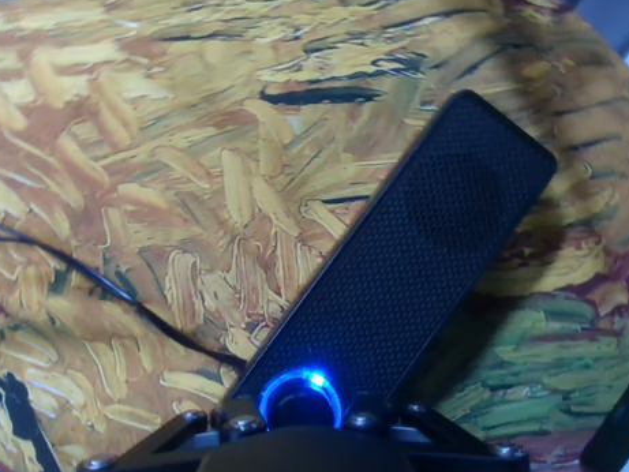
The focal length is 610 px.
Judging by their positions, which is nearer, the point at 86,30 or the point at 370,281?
the point at 370,281

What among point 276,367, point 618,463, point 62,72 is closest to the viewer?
point 276,367

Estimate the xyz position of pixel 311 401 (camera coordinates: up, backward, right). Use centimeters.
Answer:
(-6.8, -25.2, -0.1)

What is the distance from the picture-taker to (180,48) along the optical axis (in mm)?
317

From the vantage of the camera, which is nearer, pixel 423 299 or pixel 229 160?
pixel 423 299

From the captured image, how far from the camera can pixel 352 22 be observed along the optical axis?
1.054 feet

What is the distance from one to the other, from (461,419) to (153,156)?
20.7cm

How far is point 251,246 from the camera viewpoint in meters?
0.315

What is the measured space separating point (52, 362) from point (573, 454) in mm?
268

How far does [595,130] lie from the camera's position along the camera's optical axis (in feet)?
1.068

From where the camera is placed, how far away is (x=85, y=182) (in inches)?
12.27

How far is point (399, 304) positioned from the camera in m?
0.263

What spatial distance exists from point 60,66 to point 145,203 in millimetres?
82

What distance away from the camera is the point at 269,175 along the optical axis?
315 millimetres

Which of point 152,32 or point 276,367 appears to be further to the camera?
point 152,32

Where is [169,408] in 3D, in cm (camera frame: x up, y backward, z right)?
(-8.6, -30.7, -7.2)

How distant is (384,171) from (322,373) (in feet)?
0.372

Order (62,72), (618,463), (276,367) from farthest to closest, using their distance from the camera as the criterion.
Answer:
(62,72) → (618,463) → (276,367)

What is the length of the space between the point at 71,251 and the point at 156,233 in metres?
0.042

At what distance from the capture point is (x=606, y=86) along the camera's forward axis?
0.327m

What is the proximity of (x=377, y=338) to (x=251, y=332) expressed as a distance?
0.254 feet

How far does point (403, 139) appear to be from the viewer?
319 millimetres

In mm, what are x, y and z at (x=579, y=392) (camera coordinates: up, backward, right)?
(-80, -319, 136)
